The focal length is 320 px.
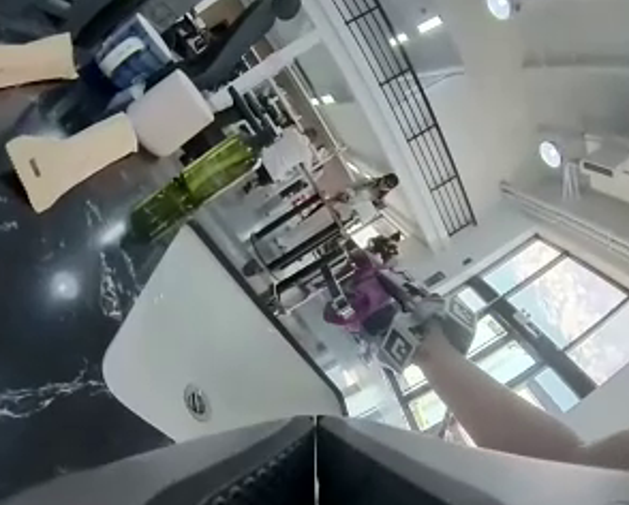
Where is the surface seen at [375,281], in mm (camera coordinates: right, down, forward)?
(102, 48, 532)

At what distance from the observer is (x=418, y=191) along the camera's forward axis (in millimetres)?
5878

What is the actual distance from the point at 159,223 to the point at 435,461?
33.1 centimetres

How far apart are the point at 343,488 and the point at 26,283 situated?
17.8cm

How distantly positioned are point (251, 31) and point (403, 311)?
136.7cm

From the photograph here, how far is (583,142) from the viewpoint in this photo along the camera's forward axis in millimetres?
4110

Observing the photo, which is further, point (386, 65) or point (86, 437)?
point (386, 65)

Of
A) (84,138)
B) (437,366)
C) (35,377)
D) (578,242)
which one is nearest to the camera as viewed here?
(35,377)

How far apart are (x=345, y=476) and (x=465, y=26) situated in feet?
20.06

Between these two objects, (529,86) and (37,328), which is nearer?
(37,328)

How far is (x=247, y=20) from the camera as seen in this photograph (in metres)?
1.08

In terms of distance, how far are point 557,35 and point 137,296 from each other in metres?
5.91

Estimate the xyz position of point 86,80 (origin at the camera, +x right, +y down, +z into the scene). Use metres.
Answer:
(-0.266, -0.204, 0.306)

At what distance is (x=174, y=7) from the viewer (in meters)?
1.41

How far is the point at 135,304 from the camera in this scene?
219 mm

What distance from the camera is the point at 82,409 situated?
13.0 cm

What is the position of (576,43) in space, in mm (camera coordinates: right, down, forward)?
(3713, -2977, 3369)

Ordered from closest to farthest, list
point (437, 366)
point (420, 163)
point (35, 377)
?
point (35, 377) → point (437, 366) → point (420, 163)

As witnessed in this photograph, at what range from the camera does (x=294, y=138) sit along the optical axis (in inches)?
144.45

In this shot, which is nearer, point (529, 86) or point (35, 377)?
point (35, 377)

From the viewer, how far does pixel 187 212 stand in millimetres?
412

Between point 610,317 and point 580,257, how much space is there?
113.7 cm

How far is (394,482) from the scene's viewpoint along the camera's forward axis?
67 mm
